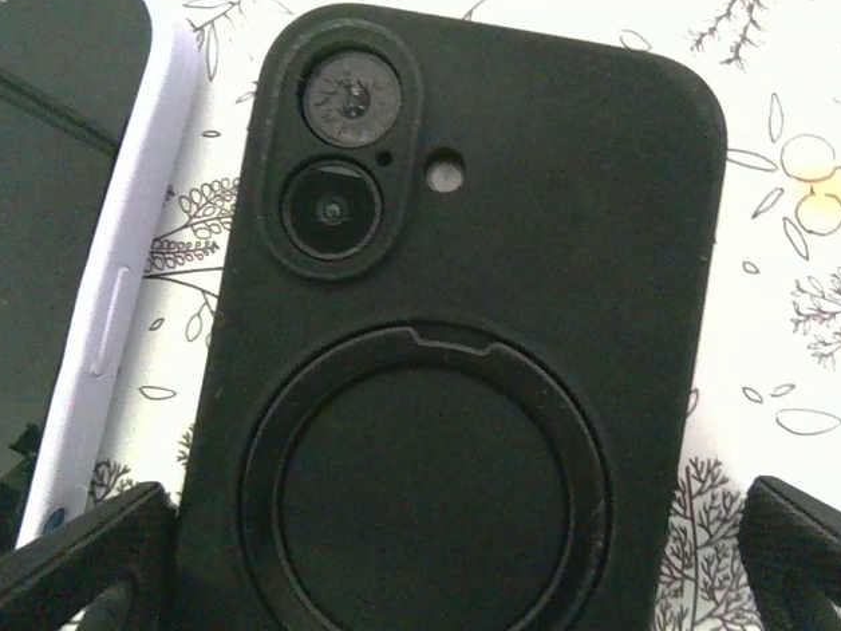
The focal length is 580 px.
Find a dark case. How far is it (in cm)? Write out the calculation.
Pixel: (447, 389)
Edge pixels: (217, 308), (690, 386)
Apparent span = sqrt((690 - 217)^2 + (386 - 308)^2) = 479 px
True span: about 7.5 cm
Distance from the camera = focal length * true span / apparent span = 580 * 7.5 / 479 = 9.1 cm
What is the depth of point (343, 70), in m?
0.091
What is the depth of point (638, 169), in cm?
9.0
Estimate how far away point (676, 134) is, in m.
0.090
